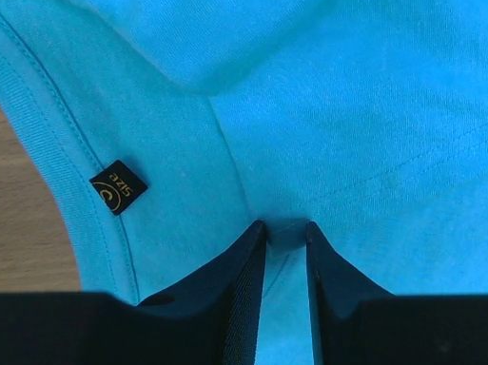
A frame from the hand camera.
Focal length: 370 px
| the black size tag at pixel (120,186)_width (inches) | 0.6 |
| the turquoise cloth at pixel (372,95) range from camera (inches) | 5.3 |
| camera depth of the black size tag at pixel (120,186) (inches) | 5.4 |
